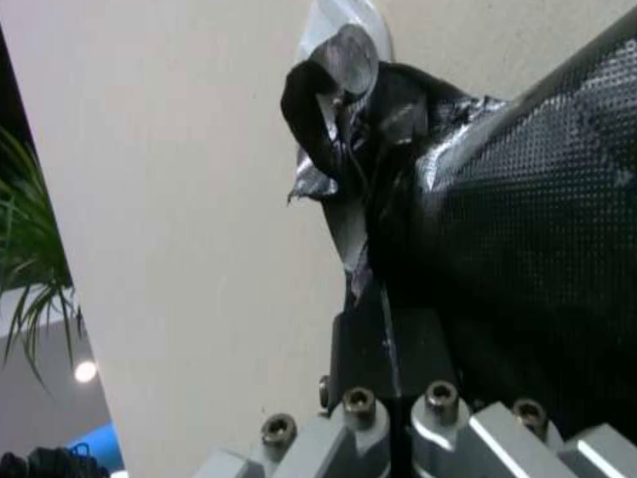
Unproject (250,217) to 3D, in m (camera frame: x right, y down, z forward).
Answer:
(-0.040, -0.009, 0.256)

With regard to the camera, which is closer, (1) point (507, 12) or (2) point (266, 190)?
(1) point (507, 12)

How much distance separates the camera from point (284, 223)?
22.9 cm

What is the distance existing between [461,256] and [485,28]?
0.059 m

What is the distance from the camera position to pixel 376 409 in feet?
0.306

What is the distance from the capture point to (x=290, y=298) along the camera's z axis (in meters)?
0.233

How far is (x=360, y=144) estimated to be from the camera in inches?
4.99

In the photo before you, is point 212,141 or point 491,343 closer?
point 491,343

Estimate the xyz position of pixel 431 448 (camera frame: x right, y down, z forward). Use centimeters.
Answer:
(2.4, 3.4, 8.6)

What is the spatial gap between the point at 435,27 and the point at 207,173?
18.9 cm

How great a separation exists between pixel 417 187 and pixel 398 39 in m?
0.061

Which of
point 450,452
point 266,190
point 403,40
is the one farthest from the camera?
point 266,190

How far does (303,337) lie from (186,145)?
15.2cm

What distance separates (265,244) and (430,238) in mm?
144

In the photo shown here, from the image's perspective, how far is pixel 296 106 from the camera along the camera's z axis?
128 millimetres

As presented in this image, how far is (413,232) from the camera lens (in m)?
0.121

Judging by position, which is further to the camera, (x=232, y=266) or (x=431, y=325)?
(x=232, y=266)

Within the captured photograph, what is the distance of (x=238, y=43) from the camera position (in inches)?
9.53

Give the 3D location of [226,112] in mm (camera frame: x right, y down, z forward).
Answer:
(-56, -58, 263)

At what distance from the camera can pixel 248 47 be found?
0.773ft

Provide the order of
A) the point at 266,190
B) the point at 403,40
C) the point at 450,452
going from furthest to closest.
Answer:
the point at 266,190
the point at 403,40
the point at 450,452

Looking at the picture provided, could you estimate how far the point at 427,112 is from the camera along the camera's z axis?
12.3 cm

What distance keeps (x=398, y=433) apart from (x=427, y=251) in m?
0.041
